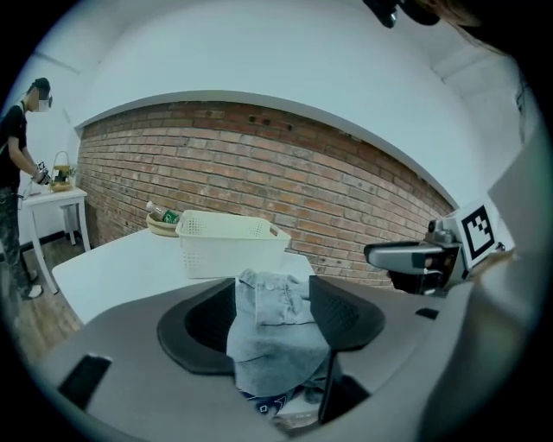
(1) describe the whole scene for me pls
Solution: A gripper with dark jaws is at a light blue garment in front of a white table, where a pale plastic basket sits beside a round woven-looking one. Behind it is a brick wall with white wall above, and a person in dark clothes and a cap stands at another white table on the left. Part of another device with a black and white square marker is visible on the right.
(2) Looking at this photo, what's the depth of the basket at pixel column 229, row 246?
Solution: 34.2 cm.
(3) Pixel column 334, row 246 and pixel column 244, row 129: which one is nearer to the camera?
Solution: Pixel column 244, row 129.
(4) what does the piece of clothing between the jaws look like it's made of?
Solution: Light blue denim
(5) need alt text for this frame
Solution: Wrist camera view of a gripper at a light blue garment, with a white table and a brick wall behind.
